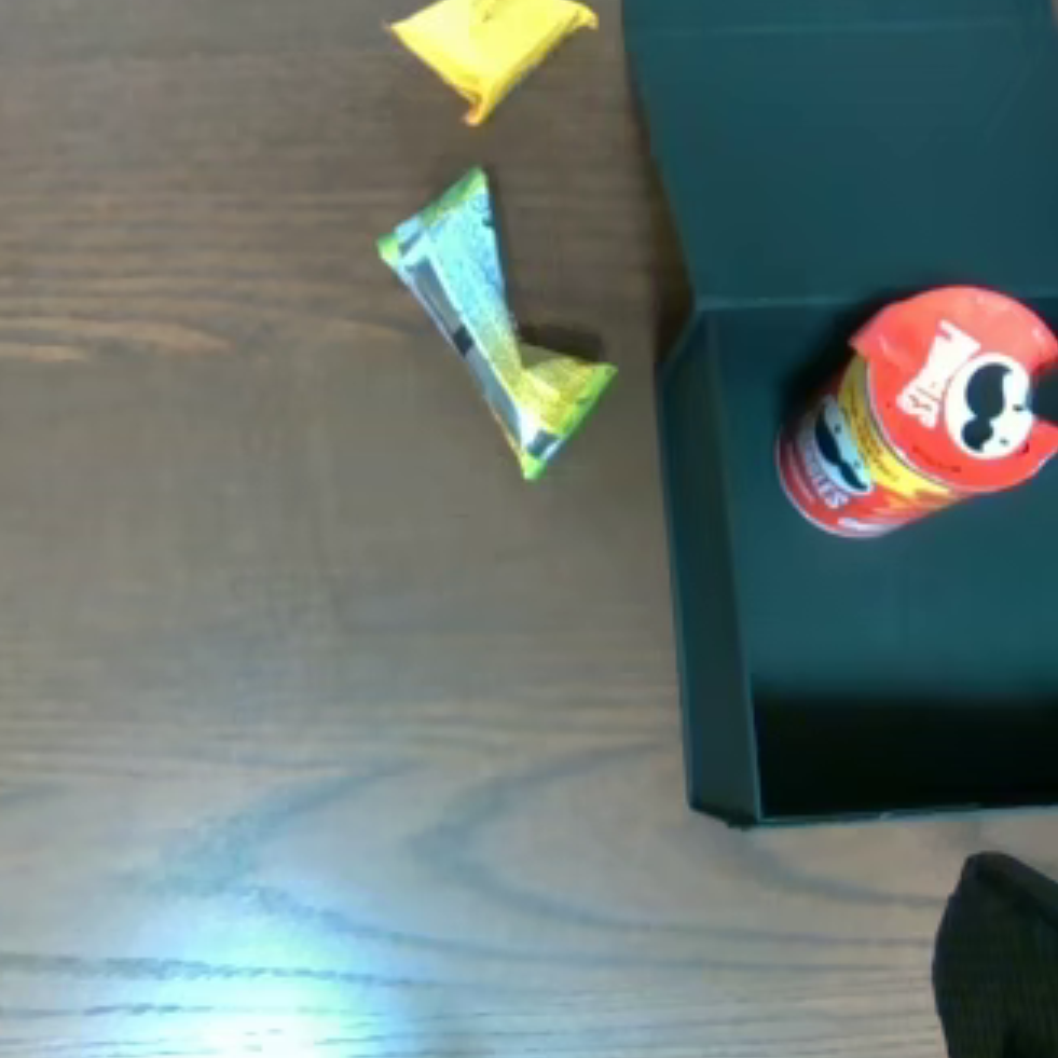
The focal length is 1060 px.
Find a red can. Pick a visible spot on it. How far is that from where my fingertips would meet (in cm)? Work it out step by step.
Where the fingertips would meet: pixel (440, 904), depth ≈ 9.5 cm
Red can: pixel (920, 435), depth ≈ 34.6 cm
Forward = object depth − fingertip depth = 34.6 − 9.5 = 25.1 cm
Right of the fingertips ≈ 15.6 cm
Down from the fingertips ≈ -6.6 cm
Distance = √(forward² + right² + down²) = √(25.1² + 15.6² + (-6.6)²) = 30.3 cm
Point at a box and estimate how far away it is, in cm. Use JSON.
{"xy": [1030, 655], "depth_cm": 43.2}
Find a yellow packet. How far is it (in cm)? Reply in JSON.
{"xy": [490, 30], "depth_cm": 45.5}
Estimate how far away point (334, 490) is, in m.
0.445
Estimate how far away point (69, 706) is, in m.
0.429
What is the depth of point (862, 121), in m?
0.440
